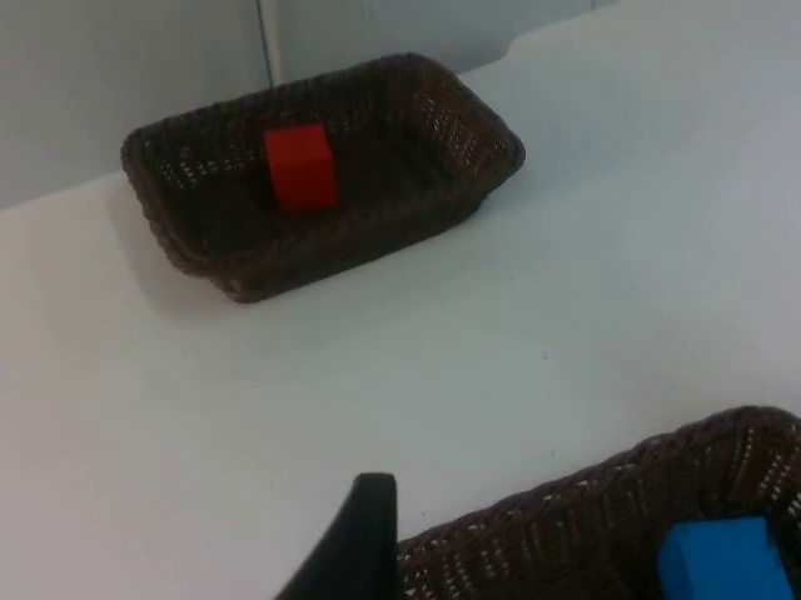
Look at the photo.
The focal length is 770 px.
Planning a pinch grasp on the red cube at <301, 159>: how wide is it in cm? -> 5.0 cm
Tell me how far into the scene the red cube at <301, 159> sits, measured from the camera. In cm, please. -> 60.8 cm
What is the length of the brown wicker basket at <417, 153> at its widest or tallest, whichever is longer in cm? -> 29.4 cm
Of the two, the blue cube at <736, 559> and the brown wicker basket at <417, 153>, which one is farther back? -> the brown wicker basket
